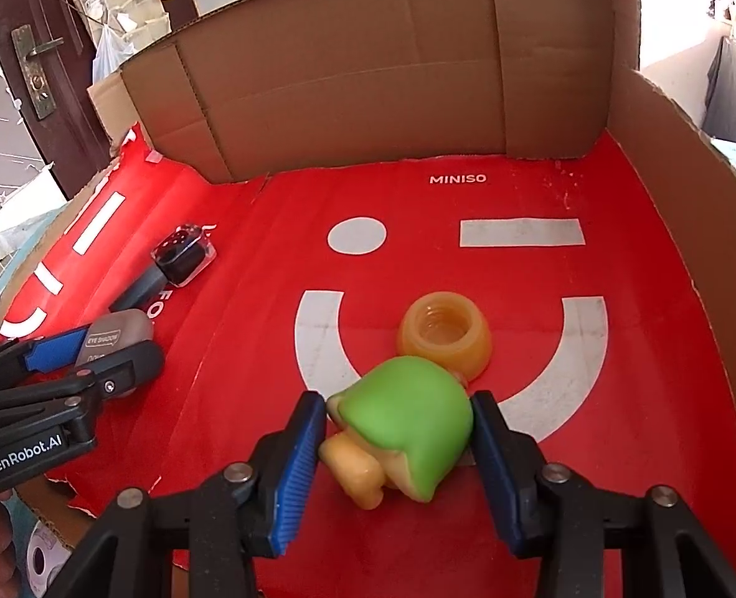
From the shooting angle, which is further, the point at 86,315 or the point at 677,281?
the point at 86,315

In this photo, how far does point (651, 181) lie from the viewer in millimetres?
138

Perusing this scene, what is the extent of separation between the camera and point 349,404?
0.099m

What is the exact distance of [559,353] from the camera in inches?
5.30

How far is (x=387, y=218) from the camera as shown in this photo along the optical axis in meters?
0.212

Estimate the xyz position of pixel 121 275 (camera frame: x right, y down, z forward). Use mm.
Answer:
(-170, -17, 223)

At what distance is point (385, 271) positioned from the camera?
185 millimetres

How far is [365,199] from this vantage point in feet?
0.752

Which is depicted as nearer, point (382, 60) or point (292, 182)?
point (382, 60)

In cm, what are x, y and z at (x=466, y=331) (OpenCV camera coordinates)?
(3.5, 1.2, 13.3)

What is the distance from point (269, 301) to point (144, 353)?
0.068 meters

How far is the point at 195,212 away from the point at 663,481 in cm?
32.5

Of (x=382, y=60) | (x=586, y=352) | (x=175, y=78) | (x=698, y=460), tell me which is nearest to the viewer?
(x=698, y=460)

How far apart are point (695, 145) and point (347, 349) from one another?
0.533 feet

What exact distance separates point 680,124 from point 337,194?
19.8 centimetres

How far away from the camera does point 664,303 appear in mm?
118

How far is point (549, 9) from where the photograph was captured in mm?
145

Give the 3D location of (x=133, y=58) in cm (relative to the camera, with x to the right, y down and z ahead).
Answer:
(-18.8, -18.7, 21.3)

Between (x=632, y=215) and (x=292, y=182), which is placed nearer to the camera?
(x=632, y=215)

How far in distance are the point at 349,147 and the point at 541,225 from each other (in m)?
0.140

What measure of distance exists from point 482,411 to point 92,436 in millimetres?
131

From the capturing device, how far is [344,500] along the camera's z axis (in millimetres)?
116

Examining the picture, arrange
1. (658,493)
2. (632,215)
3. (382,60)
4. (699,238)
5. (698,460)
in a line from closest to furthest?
(658,493)
(698,460)
(699,238)
(632,215)
(382,60)
